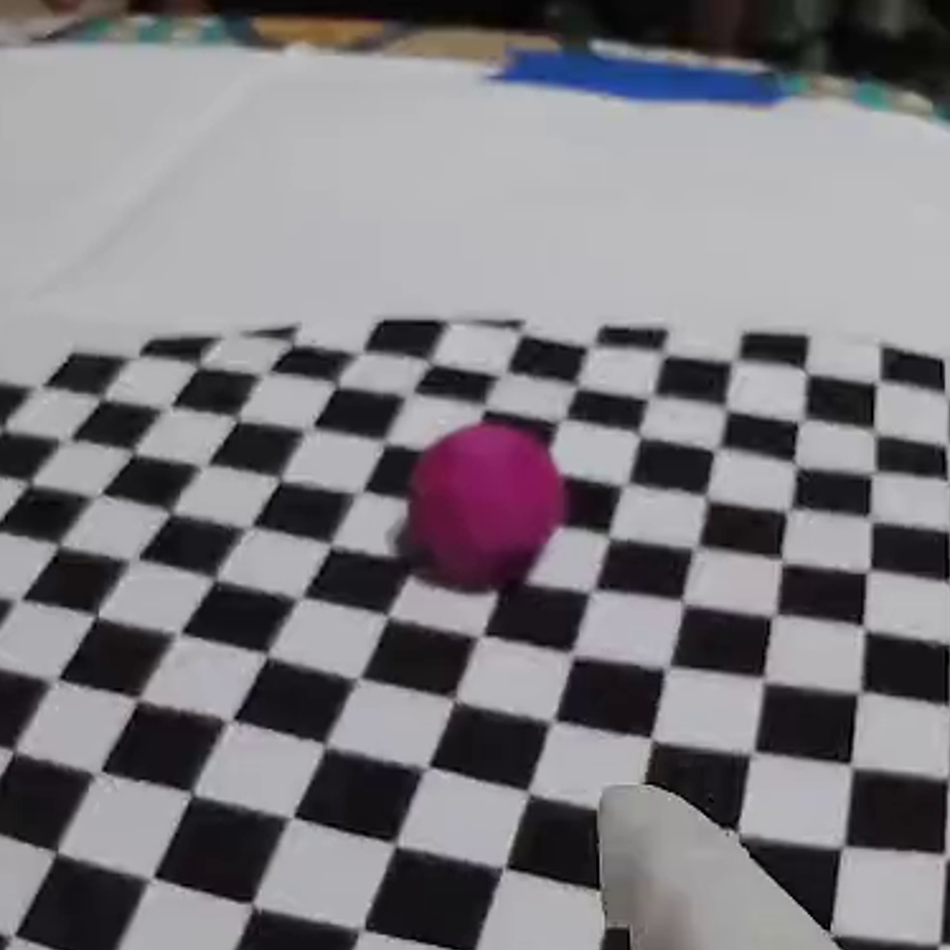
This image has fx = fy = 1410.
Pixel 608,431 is 0.0 cm above the table.
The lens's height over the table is 20.4 cm.
